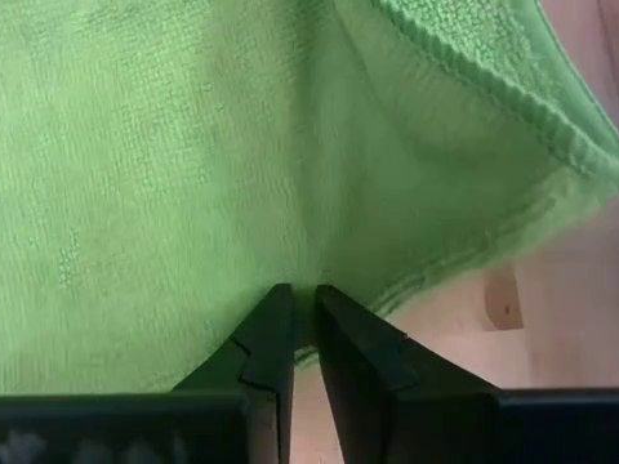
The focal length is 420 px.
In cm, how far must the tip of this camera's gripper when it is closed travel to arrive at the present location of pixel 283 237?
1.9

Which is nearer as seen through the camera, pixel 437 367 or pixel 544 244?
pixel 437 367

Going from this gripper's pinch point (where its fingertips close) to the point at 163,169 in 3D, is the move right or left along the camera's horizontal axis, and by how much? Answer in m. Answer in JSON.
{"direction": "left", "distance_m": 0.041}

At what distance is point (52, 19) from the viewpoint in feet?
0.36

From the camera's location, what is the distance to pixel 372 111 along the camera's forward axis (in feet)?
0.38

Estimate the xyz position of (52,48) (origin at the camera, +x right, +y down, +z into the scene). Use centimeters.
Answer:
(-7.1, -5.1, 10.9)

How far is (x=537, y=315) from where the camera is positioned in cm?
11.6

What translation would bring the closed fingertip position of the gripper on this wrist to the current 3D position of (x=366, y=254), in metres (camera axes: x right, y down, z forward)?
(0.014, -0.012, 0.001)

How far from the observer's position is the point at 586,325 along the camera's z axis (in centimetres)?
11.5

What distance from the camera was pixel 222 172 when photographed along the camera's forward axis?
114mm

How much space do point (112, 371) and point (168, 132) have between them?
0.221ft

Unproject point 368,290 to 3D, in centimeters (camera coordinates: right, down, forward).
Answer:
(1.5, 1.5, 11.0)

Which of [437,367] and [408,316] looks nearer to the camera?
[437,367]

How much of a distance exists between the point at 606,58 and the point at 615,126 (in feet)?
0.06

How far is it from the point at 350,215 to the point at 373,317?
0.03m

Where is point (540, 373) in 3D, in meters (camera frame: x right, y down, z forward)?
(0.060, 0.037, 0.114)

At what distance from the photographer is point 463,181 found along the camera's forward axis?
4.38 inches

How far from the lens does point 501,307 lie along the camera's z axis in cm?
11.6

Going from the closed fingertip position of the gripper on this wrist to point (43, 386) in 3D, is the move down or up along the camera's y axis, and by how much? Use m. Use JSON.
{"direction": "down", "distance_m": 0.024}

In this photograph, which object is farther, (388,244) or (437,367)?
(388,244)

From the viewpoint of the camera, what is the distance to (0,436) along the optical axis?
0.03 m

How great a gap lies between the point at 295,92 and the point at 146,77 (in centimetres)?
4.3

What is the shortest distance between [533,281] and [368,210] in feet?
0.16

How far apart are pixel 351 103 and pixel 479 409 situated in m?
0.09

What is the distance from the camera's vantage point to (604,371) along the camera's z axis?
114mm
